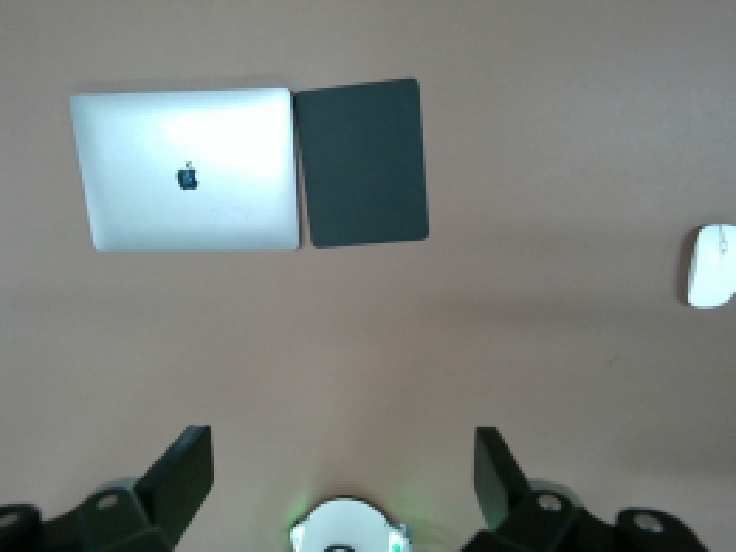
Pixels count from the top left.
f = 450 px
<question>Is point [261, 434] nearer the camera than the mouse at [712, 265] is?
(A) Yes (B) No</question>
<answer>B</answer>
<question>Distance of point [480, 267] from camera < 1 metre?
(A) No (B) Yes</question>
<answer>B</answer>
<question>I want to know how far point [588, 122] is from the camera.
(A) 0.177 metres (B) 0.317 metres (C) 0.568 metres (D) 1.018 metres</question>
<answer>C</answer>
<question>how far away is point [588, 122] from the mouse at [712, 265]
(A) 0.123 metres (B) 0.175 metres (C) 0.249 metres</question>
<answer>C</answer>
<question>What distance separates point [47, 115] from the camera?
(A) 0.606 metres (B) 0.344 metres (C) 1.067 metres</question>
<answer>A</answer>
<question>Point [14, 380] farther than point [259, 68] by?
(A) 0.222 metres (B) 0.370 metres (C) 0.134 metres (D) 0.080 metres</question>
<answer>C</answer>
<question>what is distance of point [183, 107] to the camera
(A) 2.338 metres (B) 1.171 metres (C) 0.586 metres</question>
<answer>C</answer>
